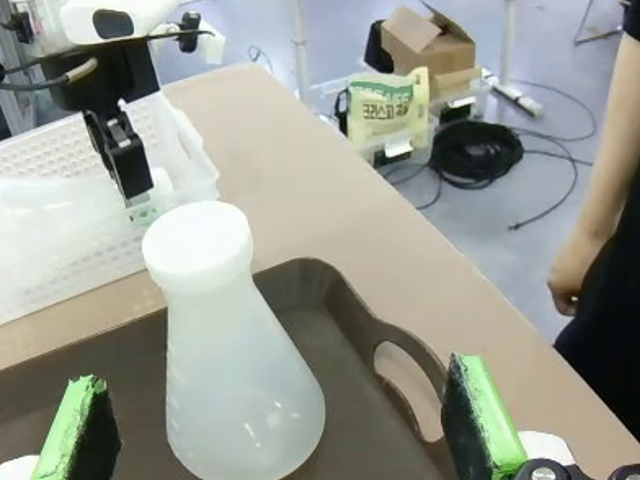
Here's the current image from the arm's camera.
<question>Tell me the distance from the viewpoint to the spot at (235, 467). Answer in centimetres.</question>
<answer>32.5</answer>
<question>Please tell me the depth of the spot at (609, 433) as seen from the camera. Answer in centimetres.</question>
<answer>35.3</answer>
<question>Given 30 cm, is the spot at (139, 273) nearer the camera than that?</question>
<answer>No.</answer>
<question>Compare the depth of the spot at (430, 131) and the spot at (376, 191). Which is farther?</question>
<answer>spot at (430, 131)</answer>
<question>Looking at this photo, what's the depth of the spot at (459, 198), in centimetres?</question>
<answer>193.7</answer>
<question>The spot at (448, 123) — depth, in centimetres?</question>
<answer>209.3</answer>
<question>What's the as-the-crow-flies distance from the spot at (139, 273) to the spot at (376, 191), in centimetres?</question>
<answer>23.5</answer>
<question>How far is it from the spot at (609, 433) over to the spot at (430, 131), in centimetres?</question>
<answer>174.4</answer>
